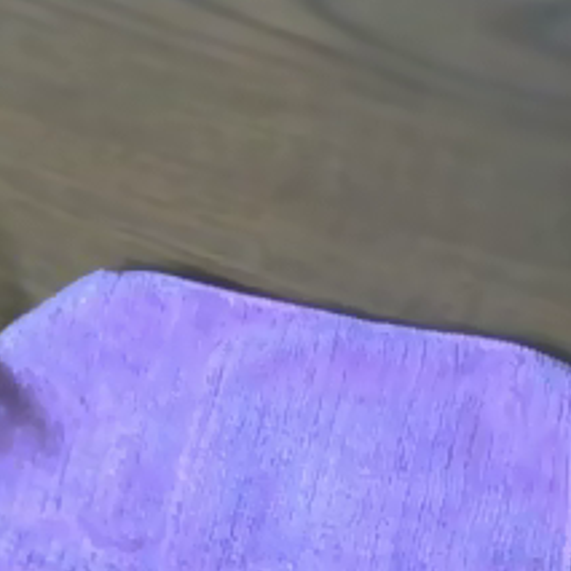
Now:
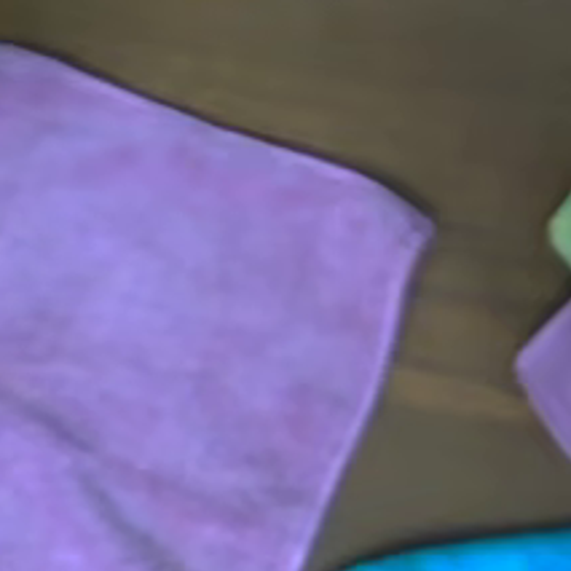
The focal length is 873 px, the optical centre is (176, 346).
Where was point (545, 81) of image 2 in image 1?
out of view
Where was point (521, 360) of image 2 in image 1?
out of view
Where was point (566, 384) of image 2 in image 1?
out of view
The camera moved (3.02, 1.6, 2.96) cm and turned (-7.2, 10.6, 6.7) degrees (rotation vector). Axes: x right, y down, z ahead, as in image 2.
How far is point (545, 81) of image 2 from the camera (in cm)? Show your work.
In image 1: out of view, so can't triangulate
Depth by eye ~ 35.5 cm
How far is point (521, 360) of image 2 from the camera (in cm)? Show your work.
In image 1: out of view, so can't triangulate
Depth by eye ~ 32.7 cm
